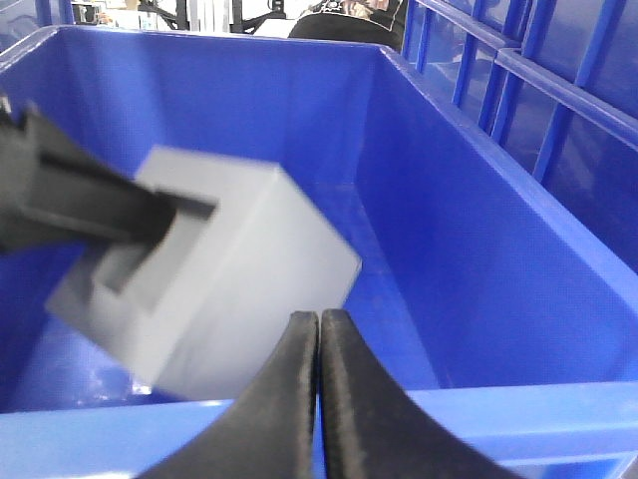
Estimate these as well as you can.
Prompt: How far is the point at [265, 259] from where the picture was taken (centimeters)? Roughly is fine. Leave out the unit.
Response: 20

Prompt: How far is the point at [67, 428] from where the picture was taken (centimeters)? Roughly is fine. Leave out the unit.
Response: 13

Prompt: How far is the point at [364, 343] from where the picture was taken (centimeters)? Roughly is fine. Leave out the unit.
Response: 10

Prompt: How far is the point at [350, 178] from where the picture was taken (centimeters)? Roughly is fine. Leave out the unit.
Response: 61

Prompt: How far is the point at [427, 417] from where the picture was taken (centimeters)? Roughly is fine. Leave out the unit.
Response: 7

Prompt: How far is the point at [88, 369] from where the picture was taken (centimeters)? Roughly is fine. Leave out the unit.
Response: 35

